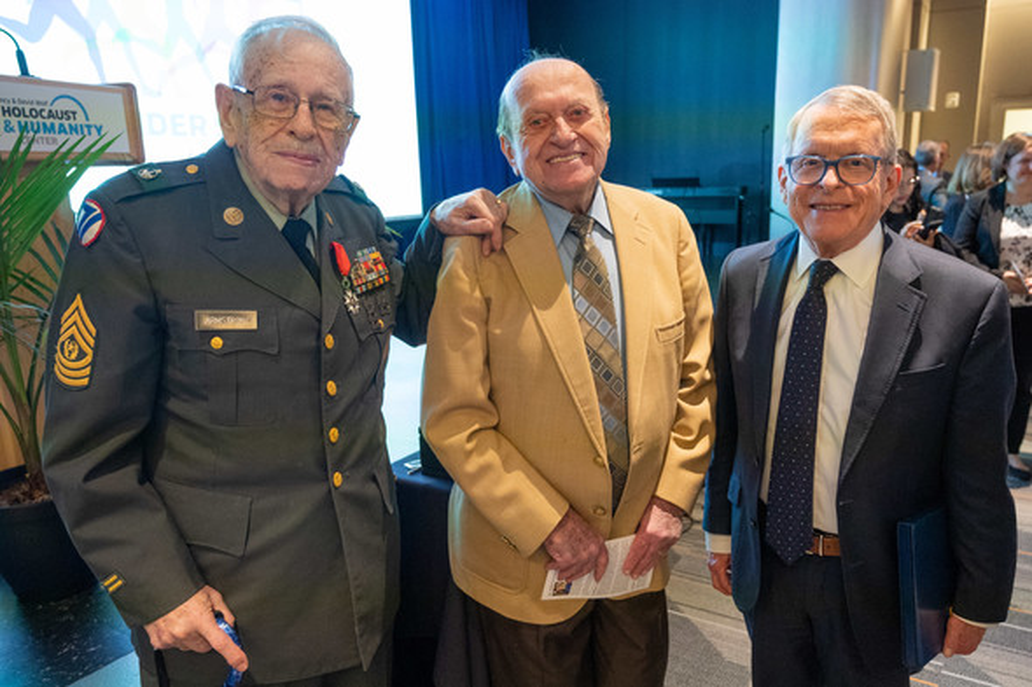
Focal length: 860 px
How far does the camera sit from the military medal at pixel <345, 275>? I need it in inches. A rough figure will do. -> Somewhere near 44 inches.
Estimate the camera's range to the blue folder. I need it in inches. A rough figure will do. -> Close to 43 inches.
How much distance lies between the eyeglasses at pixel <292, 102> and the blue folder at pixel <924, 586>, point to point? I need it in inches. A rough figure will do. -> 39 inches
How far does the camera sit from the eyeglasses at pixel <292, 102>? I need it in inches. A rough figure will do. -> Looks like 41 inches.
